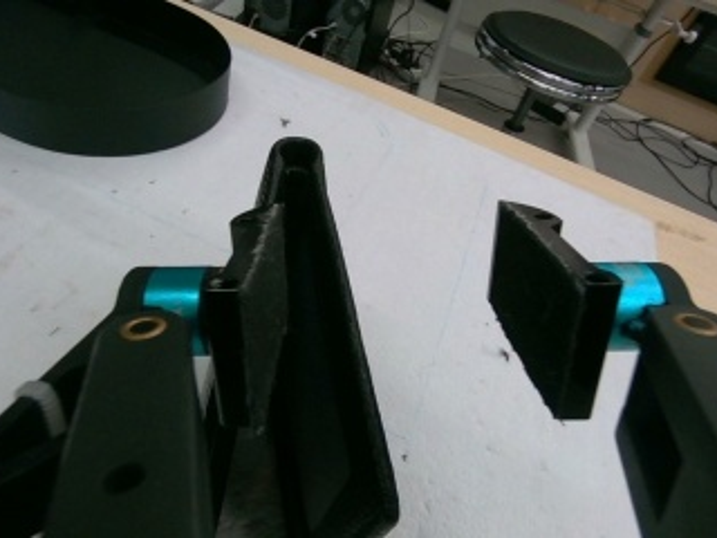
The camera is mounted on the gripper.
The distance between the camera and the surface at 518,485 comes out to 7.7 inches.
The front-to-back separation from the surface at 81,146 back to the surface at 366,72 is 60.4 inches.
From the camera's viewpoint, the farther of the surface at 680,108 and the surface at 471,162 is the surface at 680,108.
Of the surface at 225,348 and the surface at 144,25, the shallower in depth is the surface at 225,348.
